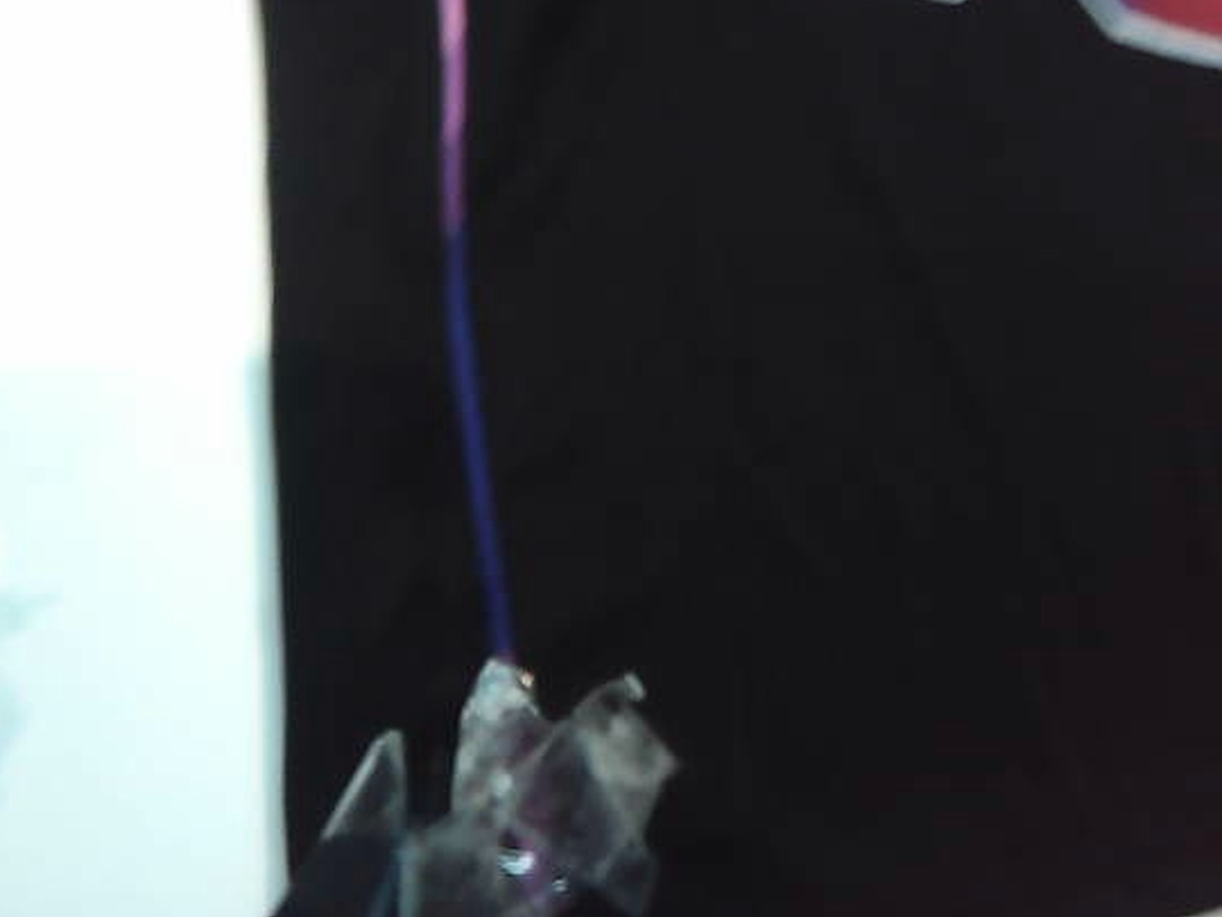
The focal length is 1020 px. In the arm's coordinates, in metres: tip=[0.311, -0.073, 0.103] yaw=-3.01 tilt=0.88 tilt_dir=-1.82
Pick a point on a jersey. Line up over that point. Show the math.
Jersey: at (793, 401)
Going straight down, the gripper lands at: (253, 743)
Gap right in the picture ≈ 0.108 m
Gap up in the picture ≈ 0.069 m
Picture right, in the arm's axes = (cos(yaw), sin(yaw)) = (cos(-3.01), sin(-3.01)) = (-0.991, -0.131)
Picture up, in the arm's axes = (-sin(yaw), cos(yaw)) = (0.131, -0.991)
Move = gap right * picture right + gap up * picture up = 0.108 * (-0.991, -0.131) + 0.069 * (0.131, -0.991) = (-0.098, -0.083) m
New position = tip + move = (0.311, -0.073) + (-0.098, -0.083) = (0.213, -0.156) m
Distance to move = sqrt((-0.098)^2 + (-0.083)^2) = 0.128 m
Lined up already (within 0.02 m)? 0.128 >= 0.02, so no
